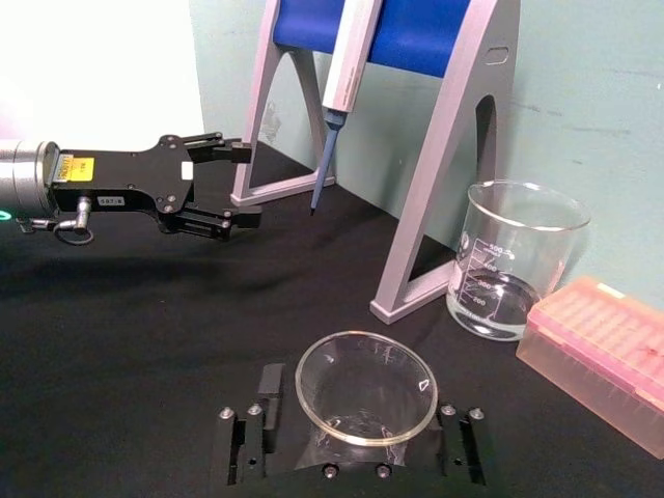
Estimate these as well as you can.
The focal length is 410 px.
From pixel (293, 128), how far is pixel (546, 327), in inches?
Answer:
20.8 in
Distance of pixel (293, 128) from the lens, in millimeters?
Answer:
705 mm
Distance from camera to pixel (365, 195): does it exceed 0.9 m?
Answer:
no
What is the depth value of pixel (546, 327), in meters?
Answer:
0.314 m
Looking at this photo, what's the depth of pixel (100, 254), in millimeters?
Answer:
441 mm
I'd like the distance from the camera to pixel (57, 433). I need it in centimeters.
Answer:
26.4 cm
